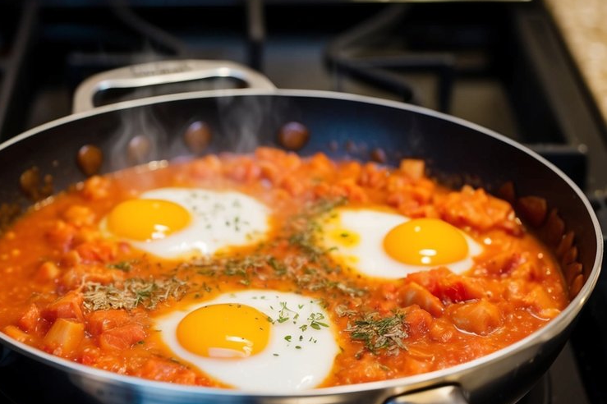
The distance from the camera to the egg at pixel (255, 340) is 0.695 m.
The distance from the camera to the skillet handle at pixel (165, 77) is 0.812 m.
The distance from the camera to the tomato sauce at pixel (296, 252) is 0.781 m.
